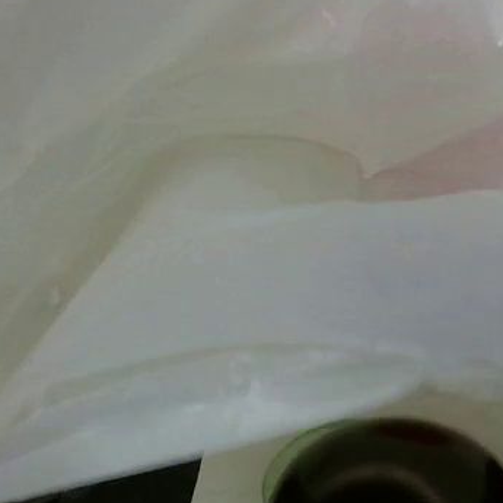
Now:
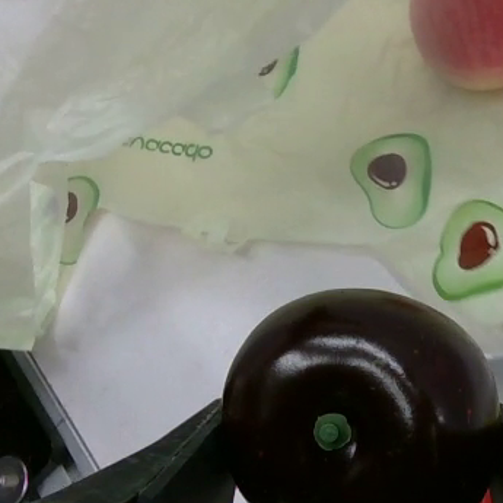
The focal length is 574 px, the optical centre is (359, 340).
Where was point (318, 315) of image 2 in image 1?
moved
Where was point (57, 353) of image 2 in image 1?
out of view
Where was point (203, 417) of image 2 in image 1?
on the gripper
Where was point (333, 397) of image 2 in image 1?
moved
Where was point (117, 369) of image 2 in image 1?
out of view
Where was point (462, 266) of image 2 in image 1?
out of view
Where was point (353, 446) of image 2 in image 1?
moved
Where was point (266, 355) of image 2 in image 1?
moved
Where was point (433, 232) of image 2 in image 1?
out of view
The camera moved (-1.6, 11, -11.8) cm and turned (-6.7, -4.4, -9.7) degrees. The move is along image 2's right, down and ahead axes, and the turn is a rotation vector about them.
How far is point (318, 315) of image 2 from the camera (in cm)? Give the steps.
In image 1: it moved, so can't triangulate
Estimated depth ≈ 12.0 cm
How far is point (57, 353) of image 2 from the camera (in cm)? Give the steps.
In image 1: out of view, so can't triangulate
Estimated depth ≈ 34.4 cm
